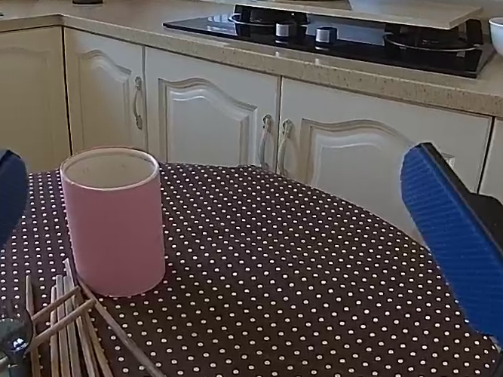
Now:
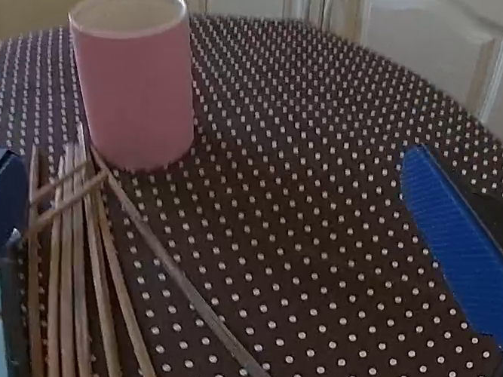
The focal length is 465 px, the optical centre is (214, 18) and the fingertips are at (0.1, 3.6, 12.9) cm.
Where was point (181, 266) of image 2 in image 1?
[162, 370]
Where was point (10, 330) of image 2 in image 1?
out of view
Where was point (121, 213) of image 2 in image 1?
[108, 331]
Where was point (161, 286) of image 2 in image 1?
out of view
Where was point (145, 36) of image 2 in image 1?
[124, 189]
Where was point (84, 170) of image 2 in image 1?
[73, 297]
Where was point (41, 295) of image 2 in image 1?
out of view
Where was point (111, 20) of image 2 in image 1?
[93, 174]
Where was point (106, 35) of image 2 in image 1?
[91, 187]
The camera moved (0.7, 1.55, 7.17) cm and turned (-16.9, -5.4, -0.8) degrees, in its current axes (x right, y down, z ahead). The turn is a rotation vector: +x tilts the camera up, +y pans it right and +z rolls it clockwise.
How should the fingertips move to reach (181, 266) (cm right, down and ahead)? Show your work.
Same point in image 1: (162, 370)
Lens distortion: too large to triangulate
Estimated depth ≈ 24.1 cm
Right of the camera ≈ -1.9 cm
Down from the camera ≈ 14.4 cm
From the fingertips = (right, down, depth) − fingertips = (-1.9, 14.4, 24.1) − (0.1, 3.6, 12.9) = (-2.0, 10.8, 11.2) cm
Would the fingertips close on that exact spot? no
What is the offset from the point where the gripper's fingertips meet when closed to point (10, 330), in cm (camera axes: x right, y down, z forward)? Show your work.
Same point in image 1: out of view, so can't triangulate
Estimated depth ≈ 18.2 cm
Right of the camera ≈ -10.6 cm
Down from the camera ≈ 16.1 cm
From the fingertips = (right, down, depth) − fingertips = (-10.6, 16.1, 18.2) − (0.1, 3.6, 12.9) = (-10.7, 12.5, 5.3) cm
Would the fingertips close on that exact spot? no
